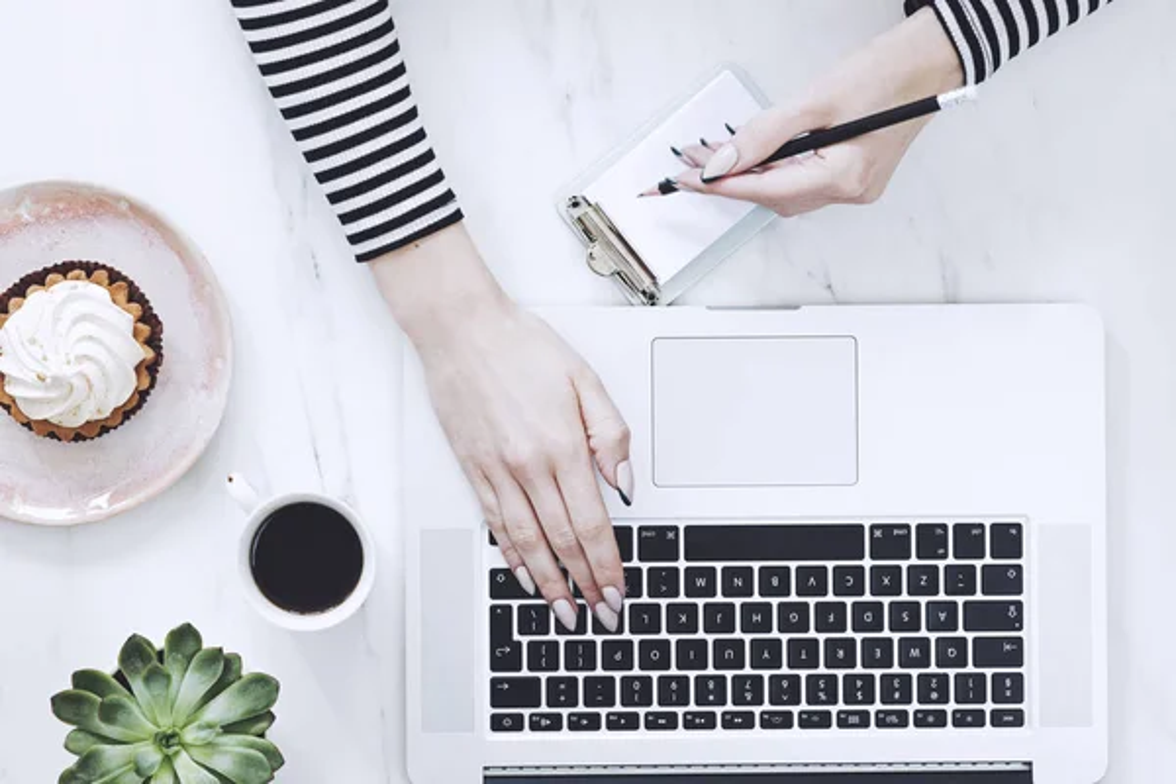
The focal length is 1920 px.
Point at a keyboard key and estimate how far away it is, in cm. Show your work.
Pixel: (775, 543)
Endpoints: (686, 543), (865, 541)
Apparent span = √((865 − 686)² + (543 − 541)²) = 179 px
True span ≈ 9.0 cm
Depth = focal length × true span ÷ apparent span = 1920 × 9.0 ÷ 179 = 96.5 cm
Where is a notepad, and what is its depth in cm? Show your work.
Pixel: (667, 220)
Endpoints: (618, 281), (739, 71)
Apparent span = √((739 − 618)² + (281 − 71)²) = 242 px
True span ≈ 12.4 cm
Depth = focal length × true span ÷ apparent span = 1920 × 12.4 ÷ 242 = 98.4 cm
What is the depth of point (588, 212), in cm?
98.6
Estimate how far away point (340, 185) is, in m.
0.954
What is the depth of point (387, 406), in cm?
100.2
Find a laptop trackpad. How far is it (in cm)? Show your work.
Pixel: (755, 412)
Endpoints: (653, 412), (855, 410)
Apparent span = √((855 − 653)² + (412 − 410)²) = 202 px
True span ≈ 10.3 cm
Depth = focal length × true span ÷ apparent span = 1920 × 10.3 ÷ 202 = 97.9 cm
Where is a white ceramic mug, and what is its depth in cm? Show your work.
Pixel: (245, 549)
Endpoints: (230, 475), (347, 618)
Apparent span = √((347 − 230)² + (618 − 475)²) = 185 px
True span ≈ 9.2 cm
Depth = focal length × true span ÷ apparent span = 1920 × 9.2 ÷ 185 = 95.5 cm
